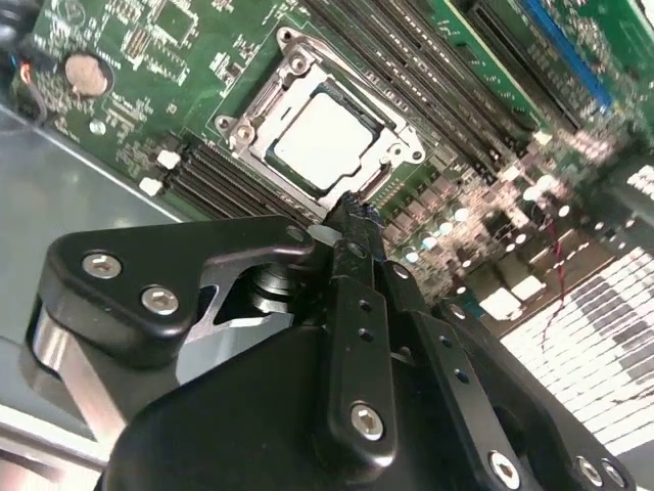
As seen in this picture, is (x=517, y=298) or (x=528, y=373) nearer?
(x=528, y=373)

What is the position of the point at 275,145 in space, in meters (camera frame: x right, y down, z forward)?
(-0.027, -0.053, 0.221)

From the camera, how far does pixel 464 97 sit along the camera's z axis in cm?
21.1

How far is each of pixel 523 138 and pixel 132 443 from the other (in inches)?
9.19

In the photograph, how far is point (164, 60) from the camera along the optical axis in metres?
0.203

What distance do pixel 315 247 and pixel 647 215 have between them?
0.637 feet

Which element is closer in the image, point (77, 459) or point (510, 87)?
point (77, 459)

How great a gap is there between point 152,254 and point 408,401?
5.7 cm

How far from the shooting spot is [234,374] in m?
0.067

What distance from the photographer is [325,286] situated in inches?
4.14

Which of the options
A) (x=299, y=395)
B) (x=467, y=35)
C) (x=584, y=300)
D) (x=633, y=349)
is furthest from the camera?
(x=584, y=300)

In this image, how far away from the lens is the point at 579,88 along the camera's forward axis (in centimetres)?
21.2

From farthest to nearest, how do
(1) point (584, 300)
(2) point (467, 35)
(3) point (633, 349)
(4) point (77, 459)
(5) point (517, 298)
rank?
1. (5) point (517, 298)
2. (1) point (584, 300)
3. (3) point (633, 349)
4. (2) point (467, 35)
5. (4) point (77, 459)

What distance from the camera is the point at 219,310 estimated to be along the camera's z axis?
0.331 feet

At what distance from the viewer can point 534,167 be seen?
0.235 metres

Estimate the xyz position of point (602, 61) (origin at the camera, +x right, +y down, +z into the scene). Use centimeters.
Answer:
(12.4, -8.1, 17.9)

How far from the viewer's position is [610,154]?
23.1 cm

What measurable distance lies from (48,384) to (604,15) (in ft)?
0.671

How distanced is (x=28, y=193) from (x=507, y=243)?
0.260 metres

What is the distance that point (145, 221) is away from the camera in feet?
0.743

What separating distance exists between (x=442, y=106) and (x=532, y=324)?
142 millimetres

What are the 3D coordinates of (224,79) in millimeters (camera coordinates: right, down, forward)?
(-52, -85, 208)

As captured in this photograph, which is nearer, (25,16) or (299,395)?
(299,395)
